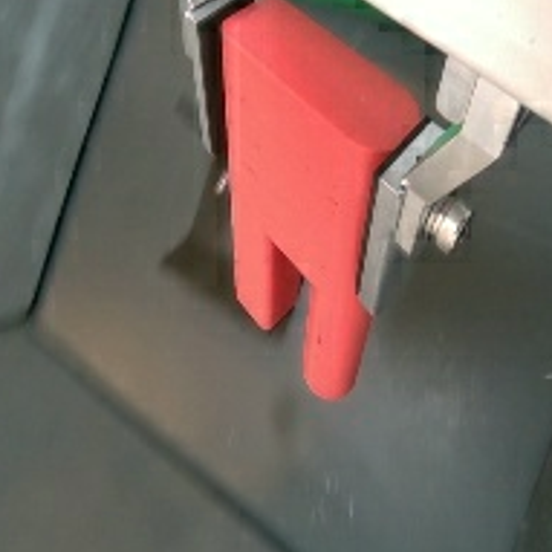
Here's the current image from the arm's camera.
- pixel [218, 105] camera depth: 15 cm
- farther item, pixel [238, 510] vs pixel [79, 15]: Pixel [79, 15]
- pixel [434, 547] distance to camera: 33 cm
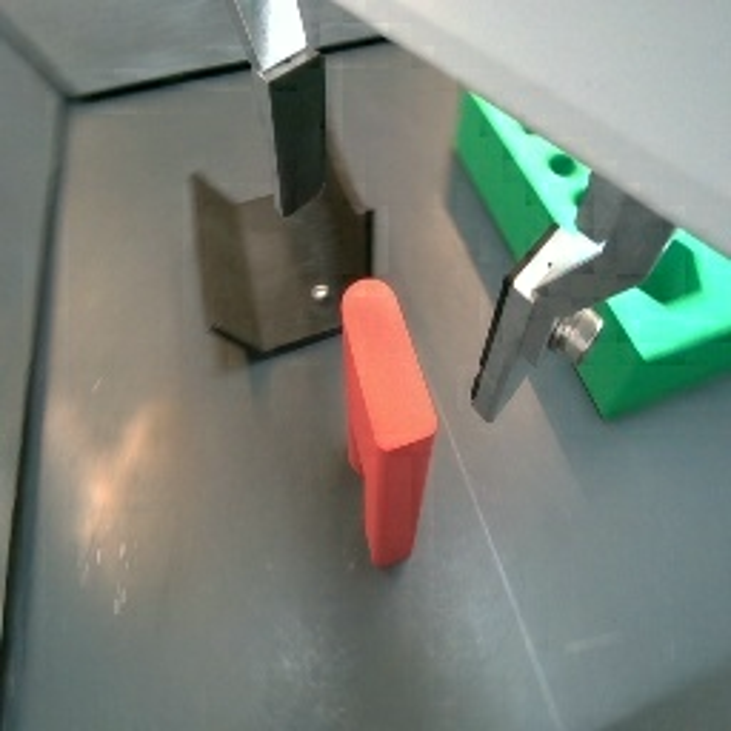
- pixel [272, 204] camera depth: 36 cm
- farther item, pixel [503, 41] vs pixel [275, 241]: Pixel [275, 241]
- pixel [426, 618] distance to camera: 23 cm
